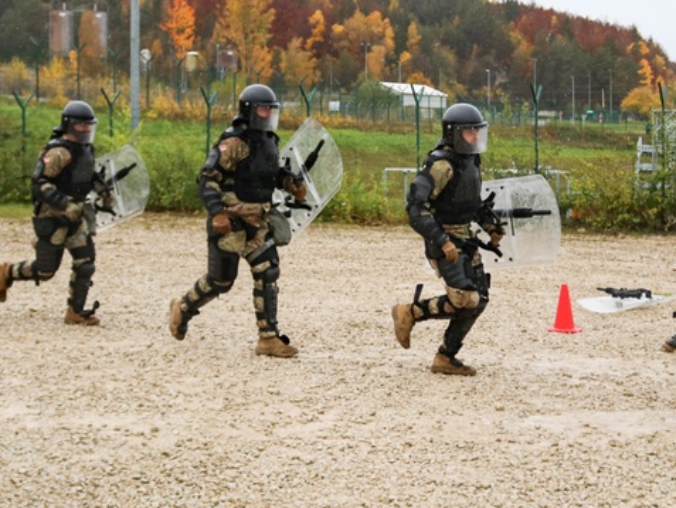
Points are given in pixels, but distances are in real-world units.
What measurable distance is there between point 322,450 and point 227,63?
50.2 metres

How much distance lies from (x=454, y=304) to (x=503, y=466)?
2.24 meters

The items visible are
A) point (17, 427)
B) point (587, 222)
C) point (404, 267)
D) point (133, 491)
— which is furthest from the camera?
point (587, 222)

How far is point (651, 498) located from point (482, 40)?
234 ft

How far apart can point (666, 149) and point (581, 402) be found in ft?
37.8

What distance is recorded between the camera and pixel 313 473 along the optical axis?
18.8 feet

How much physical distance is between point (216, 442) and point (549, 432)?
178 cm

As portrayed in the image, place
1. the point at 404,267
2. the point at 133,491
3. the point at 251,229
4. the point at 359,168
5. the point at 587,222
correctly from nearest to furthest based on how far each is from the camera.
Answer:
the point at 133,491 < the point at 251,229 < the point at 404,267 < the point at 587,222 < the point at 359,168

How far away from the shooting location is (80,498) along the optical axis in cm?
537

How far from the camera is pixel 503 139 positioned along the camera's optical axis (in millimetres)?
23133

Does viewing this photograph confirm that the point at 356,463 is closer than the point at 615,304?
Yes

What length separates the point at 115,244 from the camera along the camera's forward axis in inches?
672

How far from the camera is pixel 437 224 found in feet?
25.8

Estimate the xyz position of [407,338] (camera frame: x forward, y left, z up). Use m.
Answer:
(8.40, -0.48, -0.58)

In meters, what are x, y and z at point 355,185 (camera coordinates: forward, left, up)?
(20.66, -0.30, 1.16)

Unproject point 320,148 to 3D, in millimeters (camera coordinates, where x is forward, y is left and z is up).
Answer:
(9552, 128, 823)

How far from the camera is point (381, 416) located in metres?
6.92

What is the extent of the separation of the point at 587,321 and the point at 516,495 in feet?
17.4

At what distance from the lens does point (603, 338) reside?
9.53 meters

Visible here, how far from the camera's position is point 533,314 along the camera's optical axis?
1083cm

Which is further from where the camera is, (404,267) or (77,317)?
(404,267)

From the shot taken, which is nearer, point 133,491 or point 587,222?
point 133,491

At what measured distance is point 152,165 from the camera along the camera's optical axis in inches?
841
